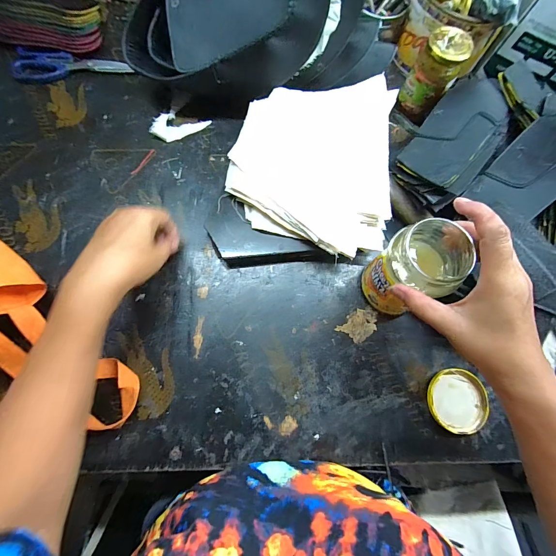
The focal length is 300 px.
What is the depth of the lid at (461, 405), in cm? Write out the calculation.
Edges: (458, 368), (458, 435)
True span across the view ≈ 8.1 cm
Span in the image = 435 − 368 = 67 px
Depth = focal length × true span ÷ span in the image = 300 × 8.1 ÷ 67 = 36.3 cm
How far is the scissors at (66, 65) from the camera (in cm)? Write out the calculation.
Edges: (13, 61), (134, 72)
True span across the view ≈ 19.1 cm
Span in the image = √((134 − 13)² + (72 − 61)²) = 121 px
Depth = focal length × true span ÷ span in the image = 300 × 19.1 ÷ 121 = 47.4 cm
